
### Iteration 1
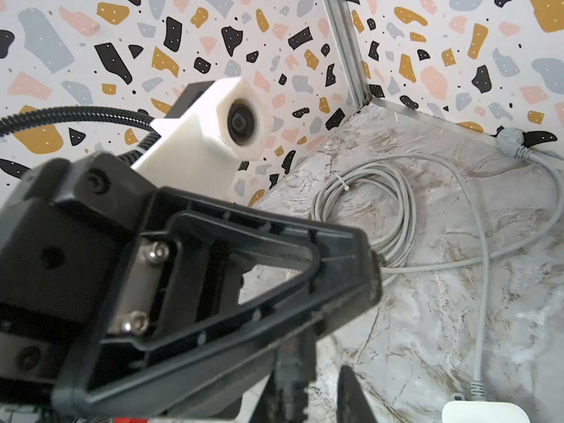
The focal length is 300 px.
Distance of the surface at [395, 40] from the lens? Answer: 532 millimetres

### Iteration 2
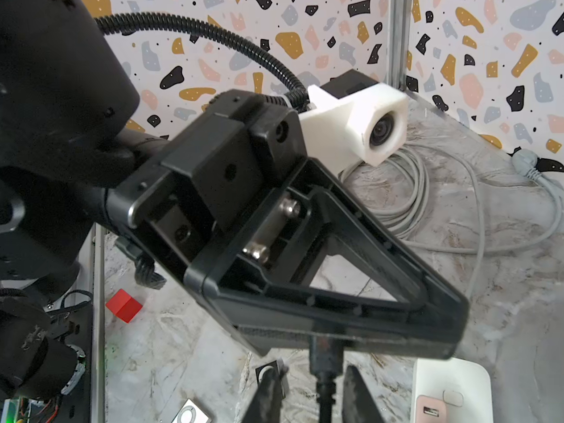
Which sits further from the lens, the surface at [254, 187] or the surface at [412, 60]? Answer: The surface at [412, 60]
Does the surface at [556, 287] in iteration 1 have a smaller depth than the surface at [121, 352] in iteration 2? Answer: Yep
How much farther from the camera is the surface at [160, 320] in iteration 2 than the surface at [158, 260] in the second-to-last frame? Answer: 362 millimetres
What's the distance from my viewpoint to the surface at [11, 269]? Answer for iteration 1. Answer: 84 millimetres
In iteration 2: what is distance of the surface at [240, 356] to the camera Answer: 401 millimetres
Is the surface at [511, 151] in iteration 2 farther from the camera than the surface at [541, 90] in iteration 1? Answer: Yep
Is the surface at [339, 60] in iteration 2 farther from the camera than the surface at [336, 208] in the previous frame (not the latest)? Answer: Yep
